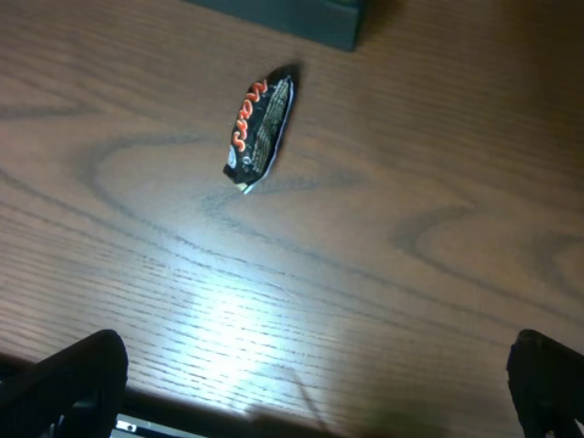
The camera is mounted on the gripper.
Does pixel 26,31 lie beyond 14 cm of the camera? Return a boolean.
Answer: true
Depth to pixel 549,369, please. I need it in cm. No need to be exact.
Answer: 8 cm
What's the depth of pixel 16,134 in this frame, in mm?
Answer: 293 mm
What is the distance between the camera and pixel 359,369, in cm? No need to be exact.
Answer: 29 cm
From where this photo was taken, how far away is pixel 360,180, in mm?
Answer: 273 mm
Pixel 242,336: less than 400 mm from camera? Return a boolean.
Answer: true
